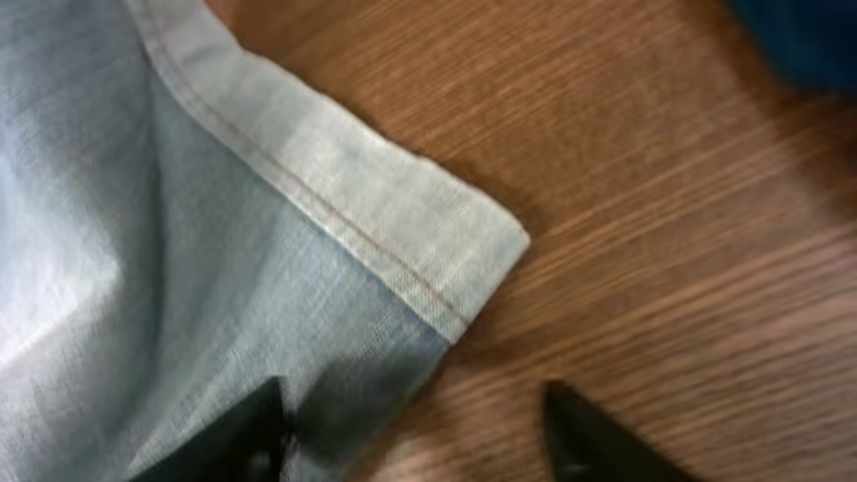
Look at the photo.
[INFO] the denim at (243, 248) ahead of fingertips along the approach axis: 5.0 centimeters.
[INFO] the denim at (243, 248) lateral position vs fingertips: Left: 5.7 centimeters.
